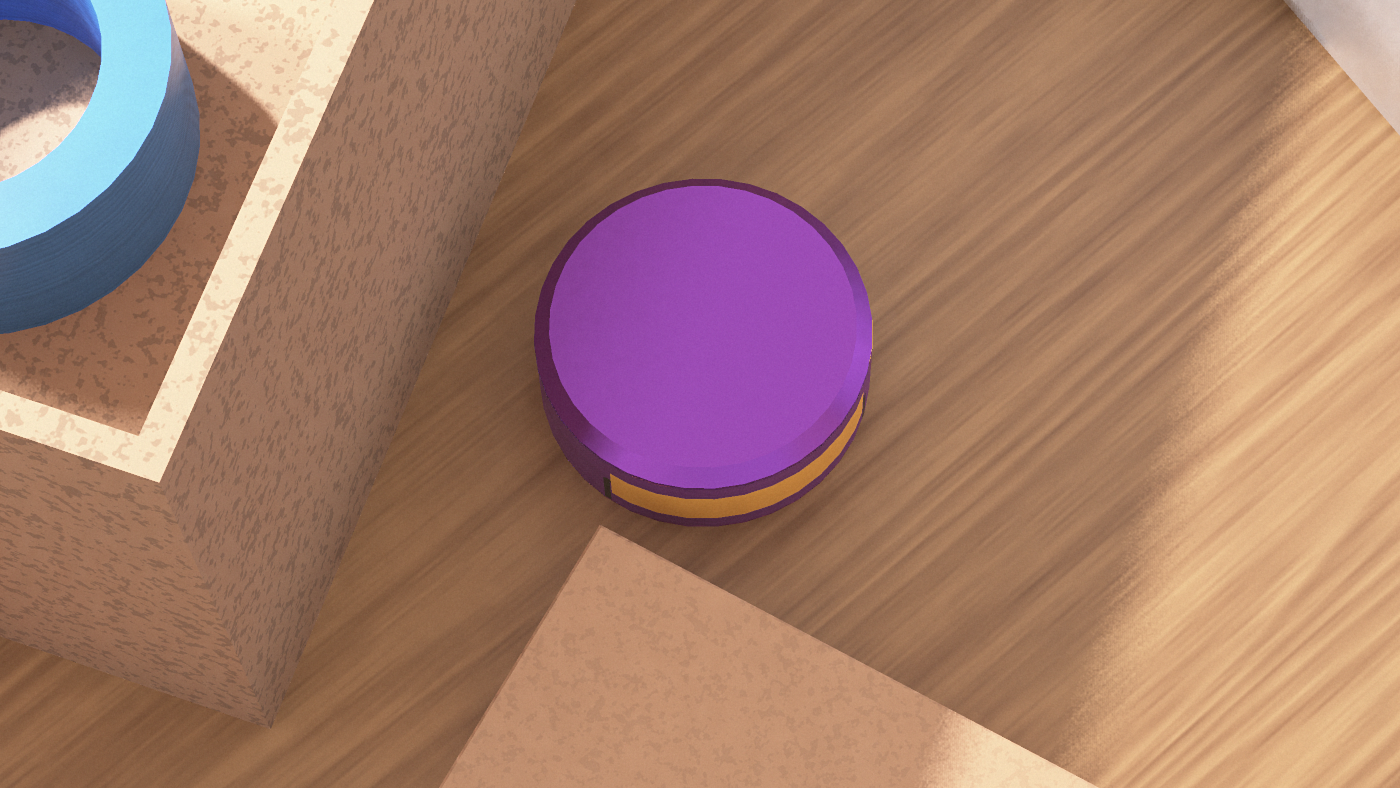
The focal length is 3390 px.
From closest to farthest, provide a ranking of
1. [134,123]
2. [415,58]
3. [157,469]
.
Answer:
[157,469] < [415,58] < [134,123]

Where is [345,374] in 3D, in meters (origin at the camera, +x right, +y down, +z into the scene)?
(-0.084, -0.005, 0.807)

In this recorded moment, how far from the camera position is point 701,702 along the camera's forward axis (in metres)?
0.82

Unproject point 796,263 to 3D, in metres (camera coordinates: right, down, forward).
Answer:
(0.024, -0.033, 0.853)

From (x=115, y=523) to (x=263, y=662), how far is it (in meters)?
0.10

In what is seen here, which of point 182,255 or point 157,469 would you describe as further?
point 182,255

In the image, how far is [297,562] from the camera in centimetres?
81.9

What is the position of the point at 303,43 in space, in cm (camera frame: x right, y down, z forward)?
(-10.7, -9.5, 91.6)

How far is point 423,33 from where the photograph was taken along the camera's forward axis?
30.66 inches

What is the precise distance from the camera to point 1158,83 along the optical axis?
91.1 centimetres

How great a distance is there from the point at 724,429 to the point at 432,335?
0.09 m

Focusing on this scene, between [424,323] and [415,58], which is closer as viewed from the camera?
[415,58]

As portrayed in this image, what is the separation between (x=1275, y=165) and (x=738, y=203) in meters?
0.15

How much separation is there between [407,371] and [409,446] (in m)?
0.02

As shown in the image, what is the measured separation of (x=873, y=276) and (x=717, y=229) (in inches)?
2.11

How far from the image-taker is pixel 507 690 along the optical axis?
0.82 meters

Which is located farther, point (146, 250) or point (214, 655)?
point (146, 250)

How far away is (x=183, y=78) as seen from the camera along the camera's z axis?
0.88 meters

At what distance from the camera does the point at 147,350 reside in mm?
882

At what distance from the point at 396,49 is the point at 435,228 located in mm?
95

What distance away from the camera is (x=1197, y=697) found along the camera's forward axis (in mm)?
844

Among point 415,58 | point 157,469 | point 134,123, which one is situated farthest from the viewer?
point 134,123

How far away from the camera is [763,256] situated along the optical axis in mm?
854
